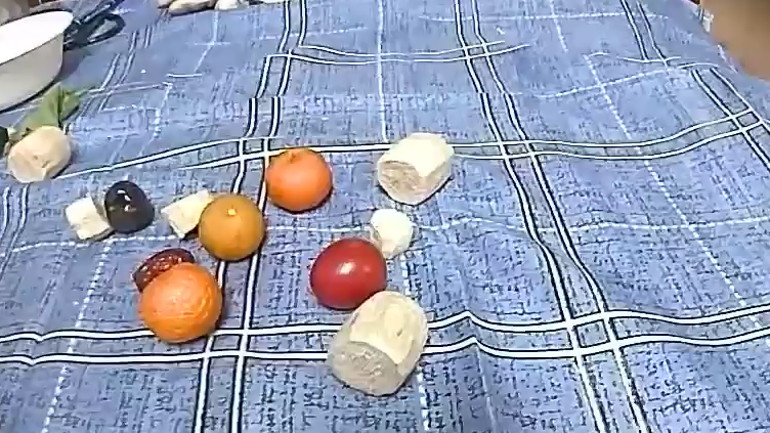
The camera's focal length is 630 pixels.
How wide must the gripper open to fit around the beige chunk near x=377, y=345? I need it in centimetres.
About 3.0 centimetres

Is the beige chunk near x=377, y=345 nearer to the camera than the red tomato near x=348, y=271, or the other way round?
The beige chunk

